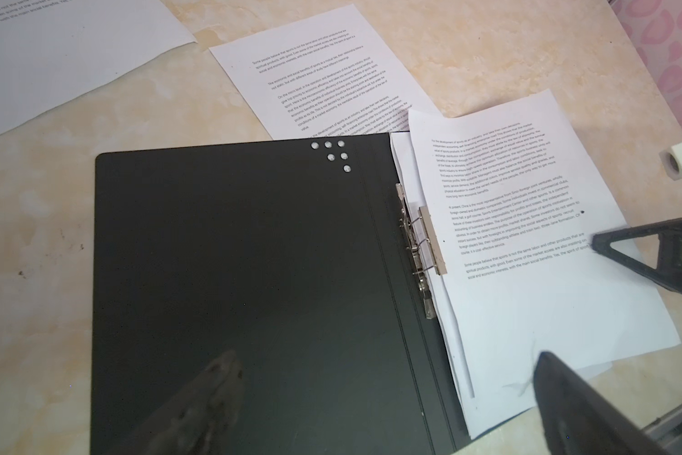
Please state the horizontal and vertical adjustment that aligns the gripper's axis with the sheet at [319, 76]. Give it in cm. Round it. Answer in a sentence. Shift 8cm to the left and 4cm up.
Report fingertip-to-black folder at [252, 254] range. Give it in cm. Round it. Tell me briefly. 22cm from the fingertips.
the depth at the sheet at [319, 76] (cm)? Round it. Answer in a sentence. Its depth is about 37cm.
